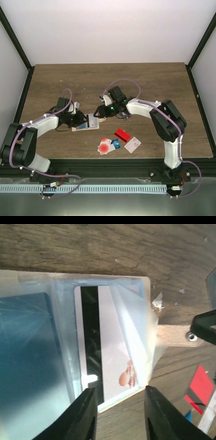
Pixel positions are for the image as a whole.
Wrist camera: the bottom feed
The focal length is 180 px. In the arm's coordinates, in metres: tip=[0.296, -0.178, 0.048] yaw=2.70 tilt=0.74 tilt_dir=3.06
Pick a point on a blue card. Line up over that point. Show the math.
Blue card: at (15, 355)
Where the gripper would land: (88, 376)
Error right in the picture: about -0.042 m
Error up in the picture: about 0.025 m
Picture right, in the arm's axes = (cos(yaw), sin(yaw)) = (cos(2.70), sin(2.70)) = (-0.904, 0.427)
Picture up, in the arm's axes = (-sin(yaw), cos(yaw)) = (-0.427, -0.904)
Move = error right * picture right + error up * picture up = -0.042 * (-0.904, 0.427) + 0.025 * (-0.427, -0.904) = (0.027, -0.041) m
Target = tip + move = (0.296, -0.178) + (0.027, -0.041) = (0.323, -0.219) m
Length of the move = sqrt(0.027^2 + (-0.041)^2) = 0.049 m
Lined up before moving (within 0.02 m)? 0.049 >= 0.02, so no
